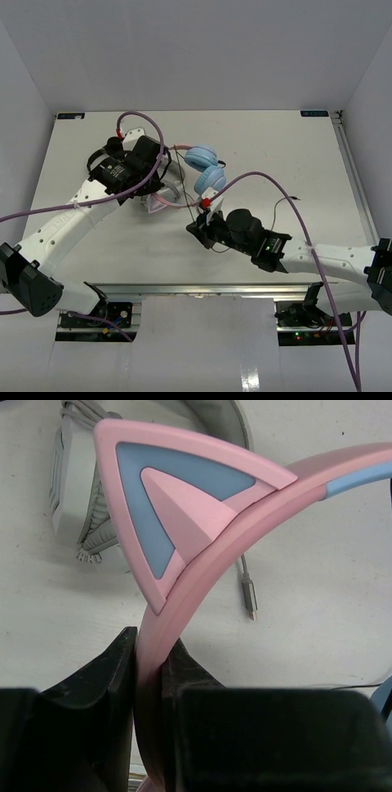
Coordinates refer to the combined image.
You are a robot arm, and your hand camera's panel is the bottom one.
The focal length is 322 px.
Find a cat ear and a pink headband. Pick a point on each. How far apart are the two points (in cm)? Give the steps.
Cat ear: pixel (186, 491), depth: about 8.4 cm
Pink headband: pixel (226, 543), depth: about 8.6 cm
Gap in the image plane: about 1.7 cm
Depth gap = 8.6 - 8.4 = 0.2 cm
Straight-line distance = sqrt(gap in the image plane^2 + depth gap^2) = sqrt(1.7^2 + 0.2^2) = 1.7 cm
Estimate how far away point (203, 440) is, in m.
0.079
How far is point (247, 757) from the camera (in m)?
0.030
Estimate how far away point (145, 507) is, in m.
0.085
